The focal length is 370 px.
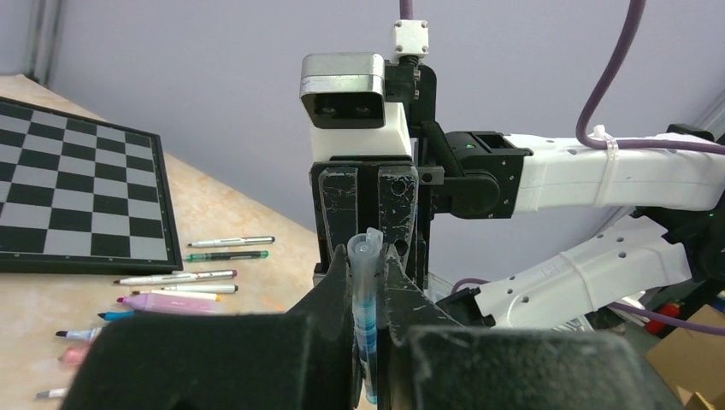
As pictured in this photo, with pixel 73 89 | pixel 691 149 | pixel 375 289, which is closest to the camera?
pixel 375 289

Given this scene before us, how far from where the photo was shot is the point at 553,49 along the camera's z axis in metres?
0.568

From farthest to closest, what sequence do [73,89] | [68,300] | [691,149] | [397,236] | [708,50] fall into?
1. [73,89]
2. [708,50]
3. [68,300]
4. [691,149]
5. [397,236]

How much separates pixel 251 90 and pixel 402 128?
50.5 cm

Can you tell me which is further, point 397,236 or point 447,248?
point 447,248

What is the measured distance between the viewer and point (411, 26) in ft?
0.642

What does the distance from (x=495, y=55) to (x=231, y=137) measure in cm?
47.4

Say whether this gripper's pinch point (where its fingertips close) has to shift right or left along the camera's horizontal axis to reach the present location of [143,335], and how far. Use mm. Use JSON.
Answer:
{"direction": "left", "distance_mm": 21}

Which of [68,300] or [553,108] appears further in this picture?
[553,108]

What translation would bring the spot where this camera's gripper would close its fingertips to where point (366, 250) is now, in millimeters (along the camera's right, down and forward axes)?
(-1, -4, -22)

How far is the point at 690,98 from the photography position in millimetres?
576

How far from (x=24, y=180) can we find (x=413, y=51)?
456 mm

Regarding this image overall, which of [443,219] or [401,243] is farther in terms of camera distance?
[443,219]

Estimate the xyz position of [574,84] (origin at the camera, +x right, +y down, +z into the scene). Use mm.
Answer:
(328, -193, 584)

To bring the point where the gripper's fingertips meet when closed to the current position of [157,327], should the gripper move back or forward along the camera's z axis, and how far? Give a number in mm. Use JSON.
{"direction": "back", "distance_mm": 115}

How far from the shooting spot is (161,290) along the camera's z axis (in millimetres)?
394

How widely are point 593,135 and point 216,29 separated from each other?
0.578 meters

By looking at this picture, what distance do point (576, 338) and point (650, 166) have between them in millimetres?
342

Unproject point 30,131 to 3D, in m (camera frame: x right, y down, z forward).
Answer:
(-0.436, -0.095, 0.470)

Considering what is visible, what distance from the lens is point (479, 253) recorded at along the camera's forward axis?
28.73 inches

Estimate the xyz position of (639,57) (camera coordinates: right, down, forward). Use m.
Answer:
(0.417, -0.227, 0.562)

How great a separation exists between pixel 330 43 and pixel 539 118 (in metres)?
0.364

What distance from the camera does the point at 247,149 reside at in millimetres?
677

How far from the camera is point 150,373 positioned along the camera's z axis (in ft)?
0.103

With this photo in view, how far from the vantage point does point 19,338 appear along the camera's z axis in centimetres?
29.8

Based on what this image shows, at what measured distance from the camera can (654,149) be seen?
303 mm

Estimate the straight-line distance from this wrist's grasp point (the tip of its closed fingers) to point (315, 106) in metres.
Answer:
0.084
